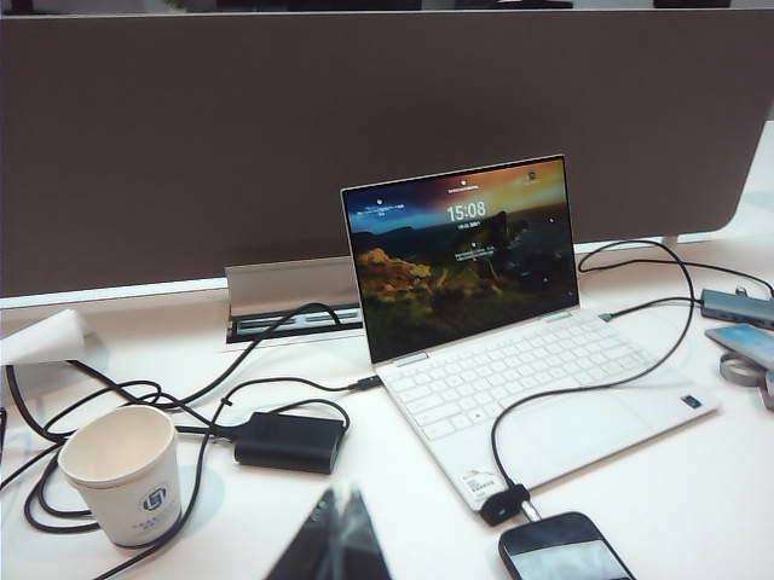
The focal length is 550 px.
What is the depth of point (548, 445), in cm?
50.9
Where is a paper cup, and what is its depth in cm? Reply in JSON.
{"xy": [119, 459], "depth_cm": 41.1}
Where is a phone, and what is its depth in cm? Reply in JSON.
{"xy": [562, 546], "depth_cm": 41.2}
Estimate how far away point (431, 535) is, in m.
0.434
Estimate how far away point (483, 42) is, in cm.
66.0
